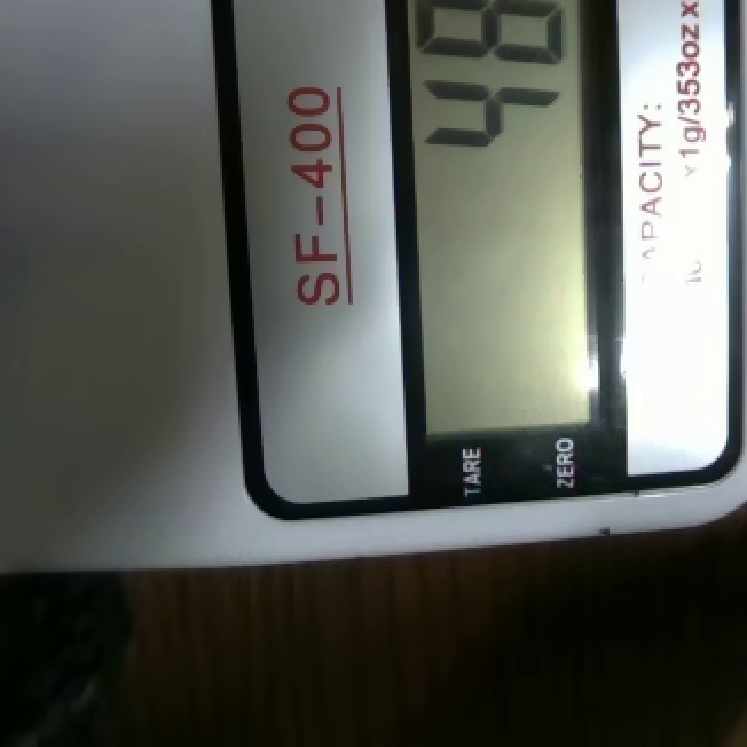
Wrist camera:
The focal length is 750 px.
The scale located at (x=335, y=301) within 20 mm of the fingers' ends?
Nope.
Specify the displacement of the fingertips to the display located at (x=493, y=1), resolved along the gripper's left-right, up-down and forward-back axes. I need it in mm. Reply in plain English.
About 2 mm to the right, 69 mm up and 21 mm forward.
